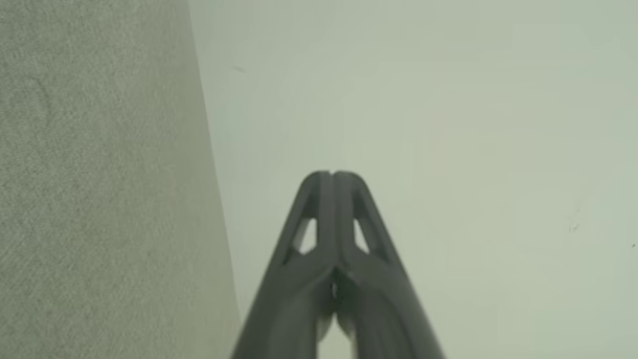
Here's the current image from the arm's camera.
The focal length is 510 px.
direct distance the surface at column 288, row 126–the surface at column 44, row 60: 493 mm.
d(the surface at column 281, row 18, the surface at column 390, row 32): 133 mm.
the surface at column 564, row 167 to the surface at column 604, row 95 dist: 115 mm.
